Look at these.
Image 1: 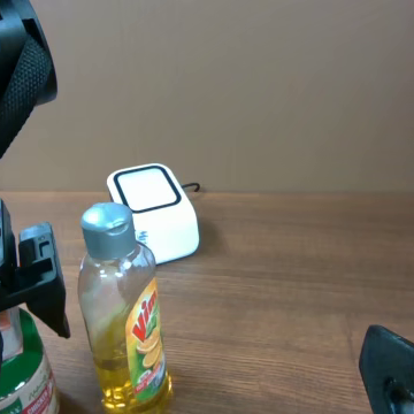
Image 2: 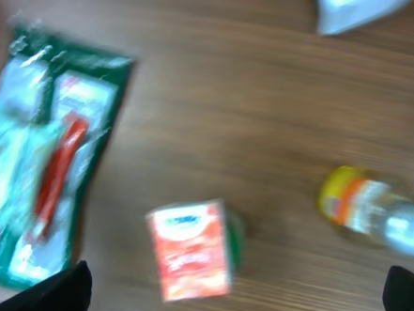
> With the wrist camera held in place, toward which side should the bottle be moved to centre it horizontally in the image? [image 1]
right
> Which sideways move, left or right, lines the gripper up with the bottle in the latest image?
right
